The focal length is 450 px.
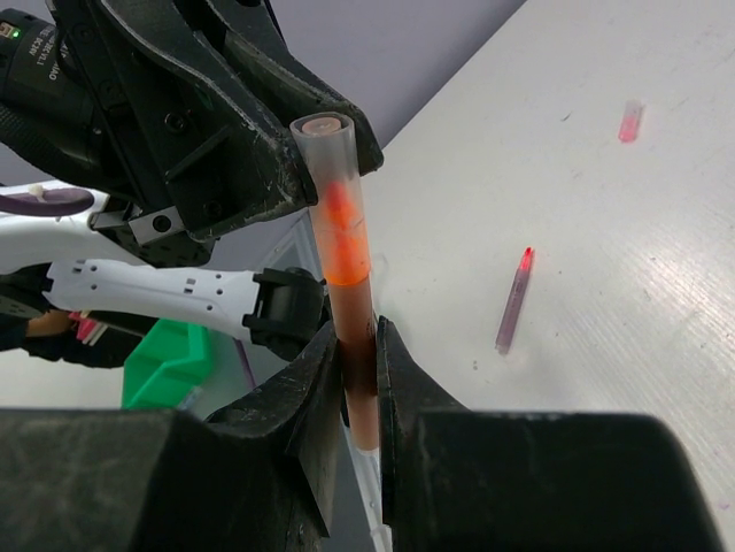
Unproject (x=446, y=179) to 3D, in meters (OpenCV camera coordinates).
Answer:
(0.088, -0.118, 0.571)

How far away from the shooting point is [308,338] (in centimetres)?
45.6

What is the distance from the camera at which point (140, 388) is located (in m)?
0.777

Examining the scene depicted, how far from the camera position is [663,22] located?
0.446 meters

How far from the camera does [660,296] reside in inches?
13.81

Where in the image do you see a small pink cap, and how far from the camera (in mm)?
[631,120], 428 mm

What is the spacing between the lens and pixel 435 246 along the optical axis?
0.538 meters

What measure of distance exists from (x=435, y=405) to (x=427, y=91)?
2.213ft

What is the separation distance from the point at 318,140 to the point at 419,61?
63.1cm

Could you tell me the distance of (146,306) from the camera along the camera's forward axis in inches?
17.27

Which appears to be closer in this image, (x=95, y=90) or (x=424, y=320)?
(x=95, y=90)

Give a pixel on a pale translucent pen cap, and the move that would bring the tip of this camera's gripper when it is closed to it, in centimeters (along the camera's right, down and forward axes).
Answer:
(335, 196), offset (-0.3, -3.5, -5.4)

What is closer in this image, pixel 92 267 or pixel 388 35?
pixel 92 267

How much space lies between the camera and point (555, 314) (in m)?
0.404

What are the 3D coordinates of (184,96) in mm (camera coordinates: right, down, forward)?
(-62, -57, 145)

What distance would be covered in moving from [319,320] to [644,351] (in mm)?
303

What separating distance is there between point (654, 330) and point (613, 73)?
0.279 m

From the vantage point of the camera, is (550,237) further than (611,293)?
Yes

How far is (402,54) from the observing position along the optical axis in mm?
637
